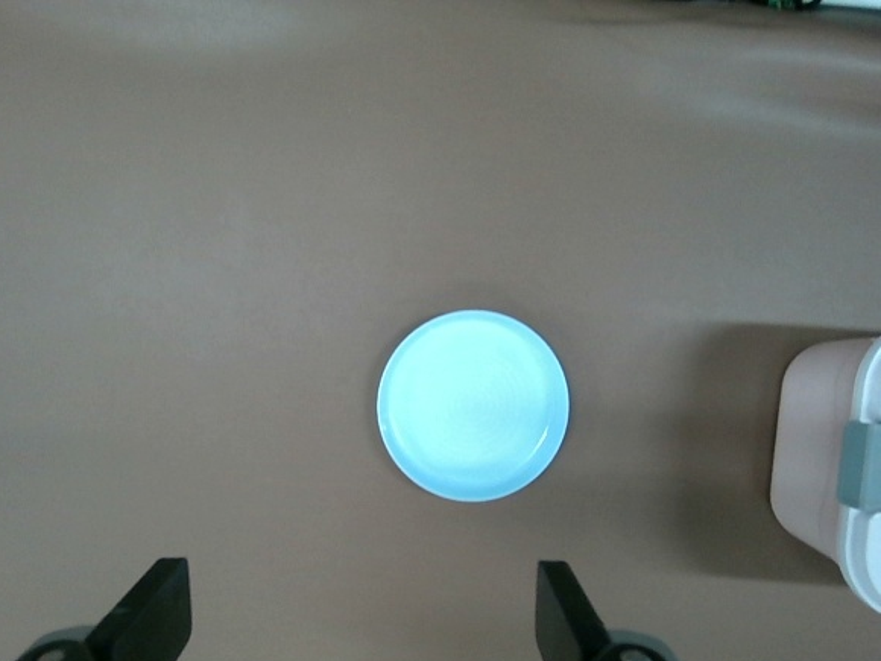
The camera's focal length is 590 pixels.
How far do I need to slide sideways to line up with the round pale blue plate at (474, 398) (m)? right by 0.084
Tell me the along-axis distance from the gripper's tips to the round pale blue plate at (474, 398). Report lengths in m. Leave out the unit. 0.424
